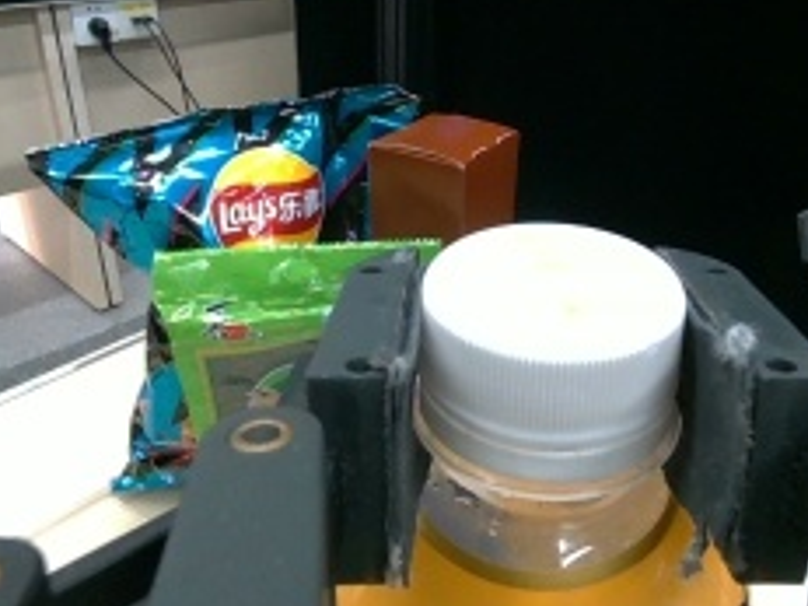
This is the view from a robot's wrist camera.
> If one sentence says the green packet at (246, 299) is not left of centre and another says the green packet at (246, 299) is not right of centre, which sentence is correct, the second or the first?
the second
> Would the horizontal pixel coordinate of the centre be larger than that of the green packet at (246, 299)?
yes
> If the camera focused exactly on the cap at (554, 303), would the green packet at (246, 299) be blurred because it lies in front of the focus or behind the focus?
behind the focus
